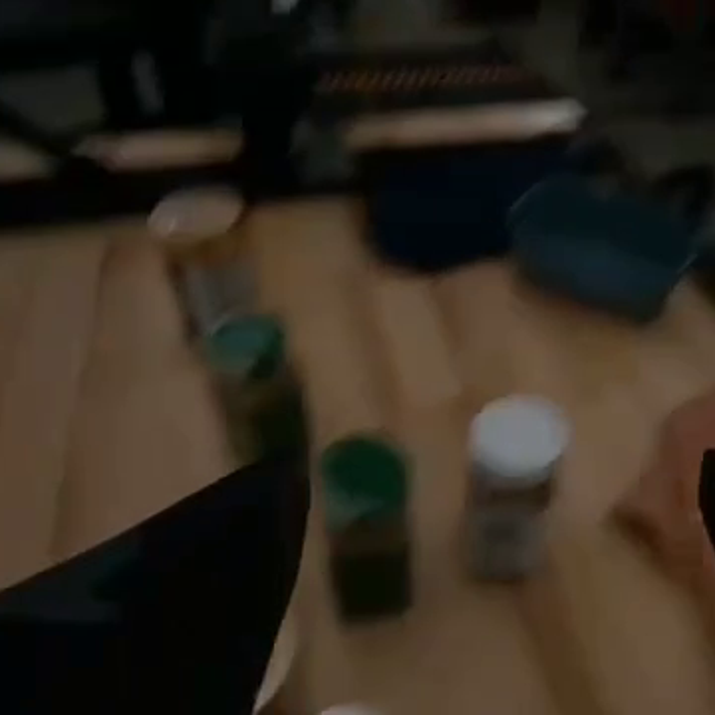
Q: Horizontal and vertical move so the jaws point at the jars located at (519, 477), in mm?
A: right 19 millimetres, down 100 millimetres
